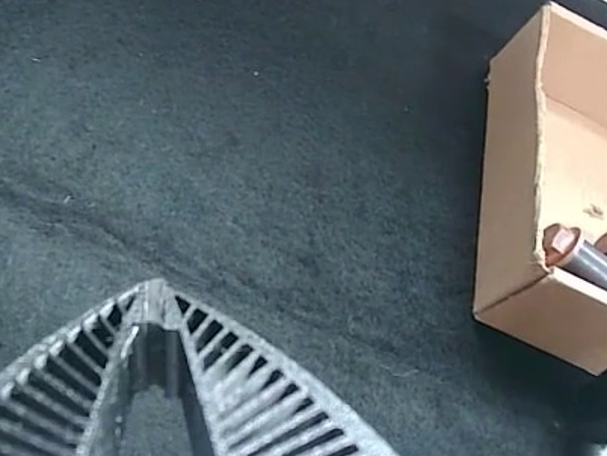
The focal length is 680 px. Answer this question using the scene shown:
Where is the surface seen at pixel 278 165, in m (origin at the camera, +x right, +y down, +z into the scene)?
(-0.009, -0.023, 0.253)

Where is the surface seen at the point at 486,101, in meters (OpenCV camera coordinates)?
(0.087, -0.061, 0.340)

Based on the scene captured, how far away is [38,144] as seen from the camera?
210 millimetres

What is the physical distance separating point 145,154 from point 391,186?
0.102 m

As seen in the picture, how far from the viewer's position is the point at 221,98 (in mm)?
256

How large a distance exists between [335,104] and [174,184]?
8.9 centimetres

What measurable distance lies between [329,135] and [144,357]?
0.173 m

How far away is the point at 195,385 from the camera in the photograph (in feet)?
0.340

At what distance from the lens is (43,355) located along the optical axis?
100 mm

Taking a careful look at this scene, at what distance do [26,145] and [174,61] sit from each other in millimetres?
72

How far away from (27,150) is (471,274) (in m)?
0.171

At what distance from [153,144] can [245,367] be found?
5.50 inches

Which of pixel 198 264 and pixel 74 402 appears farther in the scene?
pixel 198 264

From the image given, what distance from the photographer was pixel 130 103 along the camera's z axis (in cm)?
23.5

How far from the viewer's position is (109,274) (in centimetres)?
19.9

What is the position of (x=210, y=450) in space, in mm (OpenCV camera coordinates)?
(-13, 31, 96)

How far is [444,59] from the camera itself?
13.35 inches

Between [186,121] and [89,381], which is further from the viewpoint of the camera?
[186,121]

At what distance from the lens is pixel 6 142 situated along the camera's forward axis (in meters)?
0.205

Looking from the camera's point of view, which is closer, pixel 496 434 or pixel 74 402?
pixel 74 402

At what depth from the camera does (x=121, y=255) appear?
0.204 m
